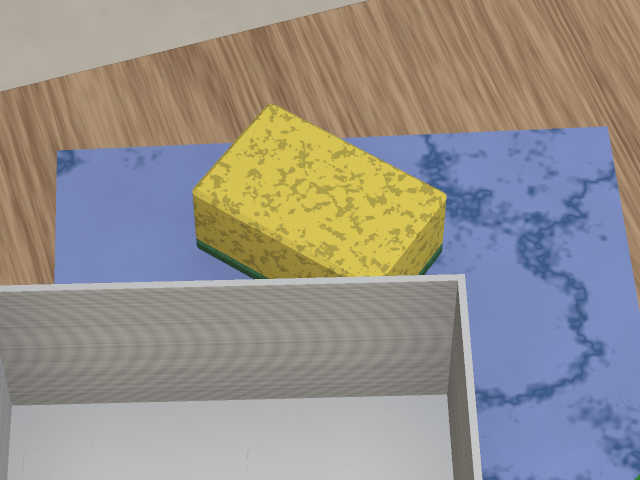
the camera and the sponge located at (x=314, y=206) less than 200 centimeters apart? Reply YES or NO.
YES.
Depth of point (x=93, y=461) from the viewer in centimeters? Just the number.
84.5
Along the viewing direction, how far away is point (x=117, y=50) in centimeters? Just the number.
176.8
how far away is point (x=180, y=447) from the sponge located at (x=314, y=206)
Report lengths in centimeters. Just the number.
11.3
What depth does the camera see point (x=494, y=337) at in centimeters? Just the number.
88.3
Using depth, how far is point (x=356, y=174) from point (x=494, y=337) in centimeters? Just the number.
8.9
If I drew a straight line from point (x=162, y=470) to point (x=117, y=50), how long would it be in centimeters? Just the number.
96.4
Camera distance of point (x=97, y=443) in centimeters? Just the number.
85.0
